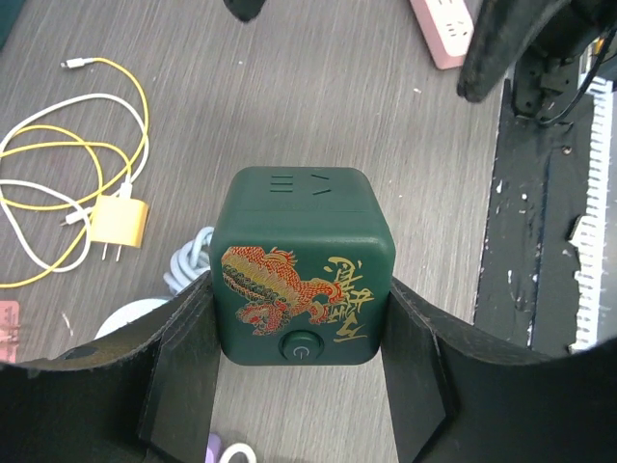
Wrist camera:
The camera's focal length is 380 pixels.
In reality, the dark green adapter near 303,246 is 0.054 m wide.
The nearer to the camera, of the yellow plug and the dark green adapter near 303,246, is the dark green adapter.
